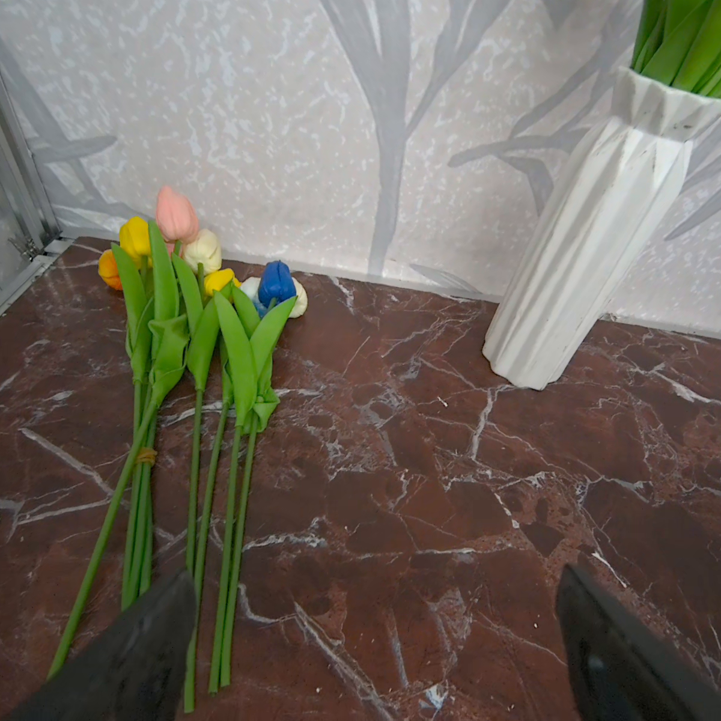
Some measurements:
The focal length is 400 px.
Is the pixel column number of the white vase lower than that of the image's centre column?
no

Mirror this picture across its horizontal midline: is the white vase now left or right of centre?
right

